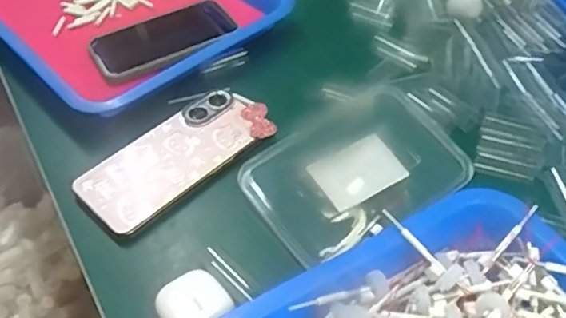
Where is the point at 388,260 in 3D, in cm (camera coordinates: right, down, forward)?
(7.3, 7.1, 38.0)

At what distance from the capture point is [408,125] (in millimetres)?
472

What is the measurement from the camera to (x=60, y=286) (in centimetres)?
72.2

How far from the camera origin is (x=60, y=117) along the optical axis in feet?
1.930

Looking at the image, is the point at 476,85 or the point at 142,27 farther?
the point at 142,27

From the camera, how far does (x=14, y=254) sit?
74.8cm

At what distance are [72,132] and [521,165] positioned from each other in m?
0.448

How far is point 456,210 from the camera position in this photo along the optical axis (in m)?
0.400

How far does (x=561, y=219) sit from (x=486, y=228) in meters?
0.071

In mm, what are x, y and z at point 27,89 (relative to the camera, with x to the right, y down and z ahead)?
(-277, -75, 593)

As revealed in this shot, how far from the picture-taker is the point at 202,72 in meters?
0.535

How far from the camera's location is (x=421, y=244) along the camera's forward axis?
1.246ft

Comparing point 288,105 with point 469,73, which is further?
point 288,105

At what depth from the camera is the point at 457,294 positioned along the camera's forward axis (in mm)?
360

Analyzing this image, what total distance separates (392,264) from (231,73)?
267mm

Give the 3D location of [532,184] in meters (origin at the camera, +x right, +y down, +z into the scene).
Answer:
(0.204, 0.021, 0.448)

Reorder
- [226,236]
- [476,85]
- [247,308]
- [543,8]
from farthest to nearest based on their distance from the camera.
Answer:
[543,8] → [476,85] → [226,236] → [247,308]

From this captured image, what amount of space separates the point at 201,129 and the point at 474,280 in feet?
0.846

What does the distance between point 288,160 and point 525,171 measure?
197 mm

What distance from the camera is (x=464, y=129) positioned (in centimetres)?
48.7

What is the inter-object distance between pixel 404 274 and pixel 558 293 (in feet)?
0.322

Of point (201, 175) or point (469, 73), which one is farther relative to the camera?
point (469, 73)

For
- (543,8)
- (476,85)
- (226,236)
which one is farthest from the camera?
(543,8)
